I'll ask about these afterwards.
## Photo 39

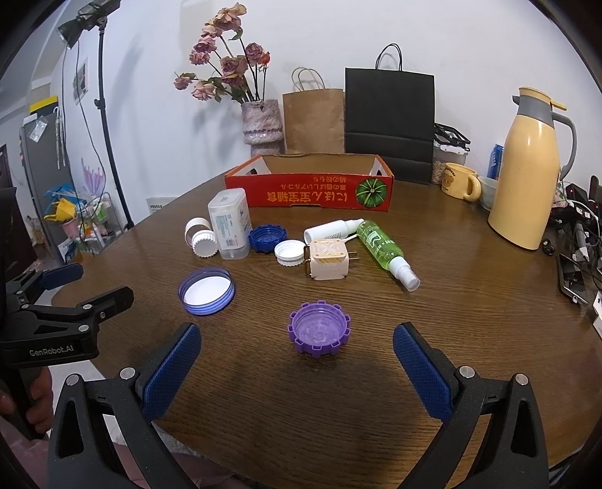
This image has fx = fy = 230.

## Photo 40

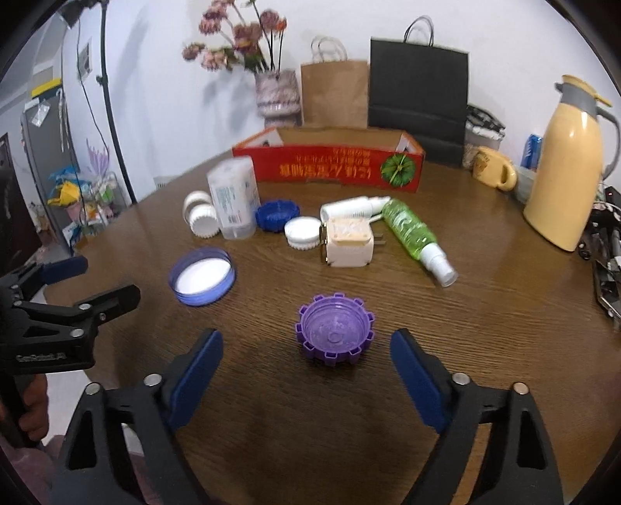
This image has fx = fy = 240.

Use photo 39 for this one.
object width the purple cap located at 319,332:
5.1cm
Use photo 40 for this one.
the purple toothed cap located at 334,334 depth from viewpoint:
15.7cm
